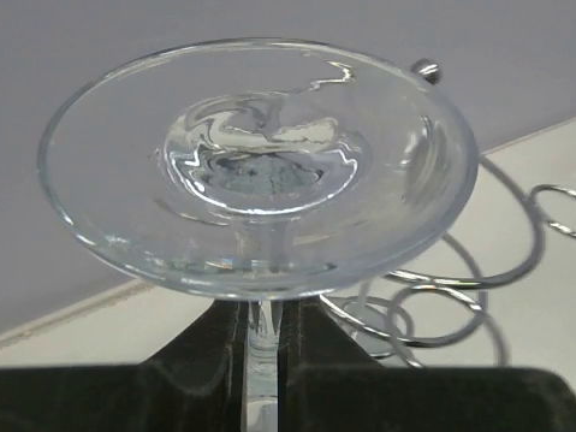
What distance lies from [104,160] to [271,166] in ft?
0.153

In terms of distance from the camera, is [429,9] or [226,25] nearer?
[226,25]

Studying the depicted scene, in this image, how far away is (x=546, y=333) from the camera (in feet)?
1.538

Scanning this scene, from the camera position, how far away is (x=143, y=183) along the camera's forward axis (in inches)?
5.11

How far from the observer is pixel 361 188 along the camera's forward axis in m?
0.137

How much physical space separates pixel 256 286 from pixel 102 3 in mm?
265

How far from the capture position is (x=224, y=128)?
0.148 metres

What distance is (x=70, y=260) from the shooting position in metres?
0.430

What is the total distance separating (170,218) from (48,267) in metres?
0.352

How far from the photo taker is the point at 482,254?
539 millimetres

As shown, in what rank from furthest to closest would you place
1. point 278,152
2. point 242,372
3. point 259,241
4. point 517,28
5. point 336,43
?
1. point 517,28
2. point 336,43
3. point 278,152
4. point 259,241
5. point 242,372

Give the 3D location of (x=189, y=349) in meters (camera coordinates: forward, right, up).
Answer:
(0.086, -0.018, -0.024)

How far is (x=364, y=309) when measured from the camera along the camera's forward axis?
45.8cm

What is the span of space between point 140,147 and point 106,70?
223mm

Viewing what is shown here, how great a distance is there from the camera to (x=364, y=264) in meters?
0.114

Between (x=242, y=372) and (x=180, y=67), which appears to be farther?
(x=180, y=67)

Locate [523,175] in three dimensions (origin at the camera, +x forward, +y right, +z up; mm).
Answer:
(649, 331, 57)

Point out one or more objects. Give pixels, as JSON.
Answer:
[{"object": "wine glass", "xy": [259, 161]}]
